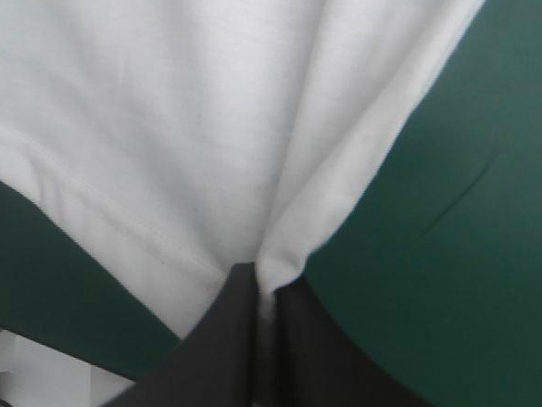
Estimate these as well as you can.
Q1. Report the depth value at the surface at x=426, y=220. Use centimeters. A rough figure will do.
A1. 17 cm

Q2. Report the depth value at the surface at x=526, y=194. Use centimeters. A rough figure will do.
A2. 16 cm

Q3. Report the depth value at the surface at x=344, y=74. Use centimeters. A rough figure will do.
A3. 14 cm

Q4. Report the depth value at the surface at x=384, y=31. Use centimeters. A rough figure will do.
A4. 13 cm

